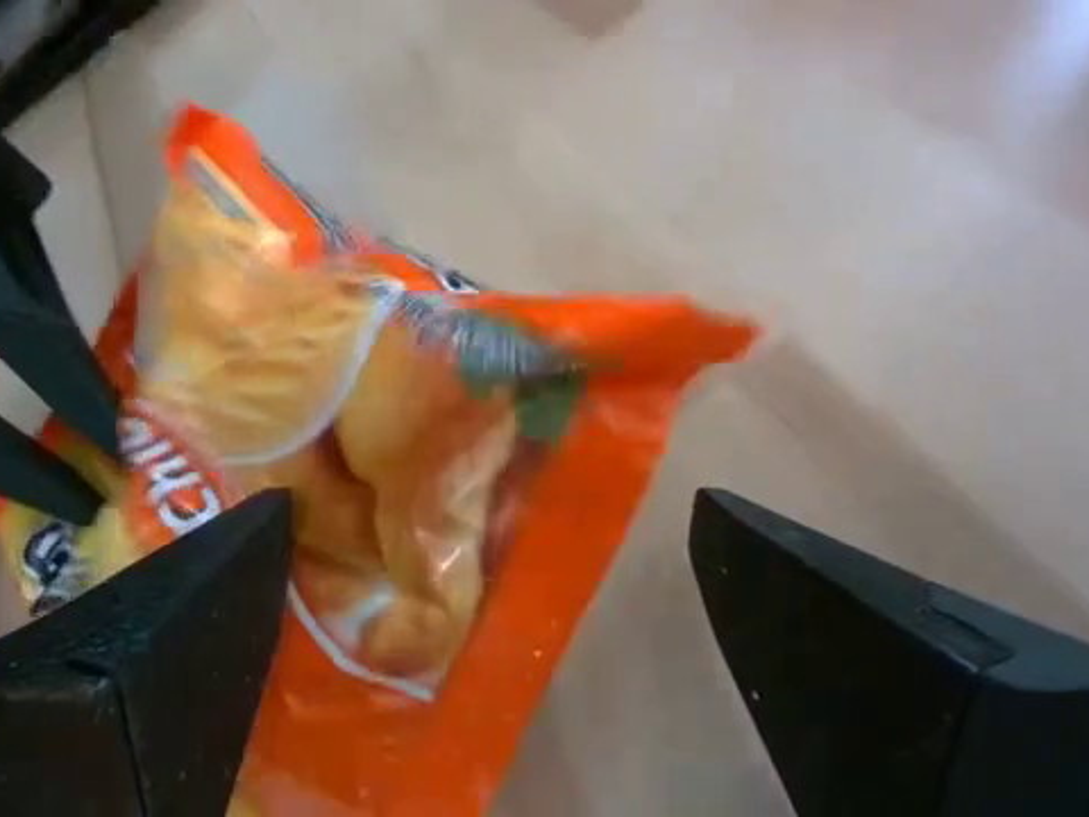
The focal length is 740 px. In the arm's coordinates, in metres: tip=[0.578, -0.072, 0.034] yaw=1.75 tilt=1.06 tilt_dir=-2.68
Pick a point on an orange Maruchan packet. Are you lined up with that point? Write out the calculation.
Orange Maruchan packet: at (450, 409)
Spot straight below the gripper: (517, 539)
Gap right in the picture ≈ -0.003 m
Gap up in the picture ≈ 0.015 m
Picture right, in the arm's axes = (cos(yaw), sin(yaw)) = (cos(1.75), sin(1.75)) = (-0.178, 0.984)
Picture up, in the arm's axes = (-sin(yaw), cos(yaw)) = (-0.984, -0.178)
Move = gap right * picture right + gap up * picture up = -0.003 * (-0.178, 0.984) + 0.015 * (-0.984, -0.178) = (-0.014, -0.006) m
New position = tip + move = (0.578, -0.072) + (-0.014, -0.006) = (0.564, -0.078) m
Length of the move = sqrt((-0.014)^2 + (-0.006)^2) = 0.015 m
Lined up (within 0.02 m)? 0.015 < 0.02, so yes
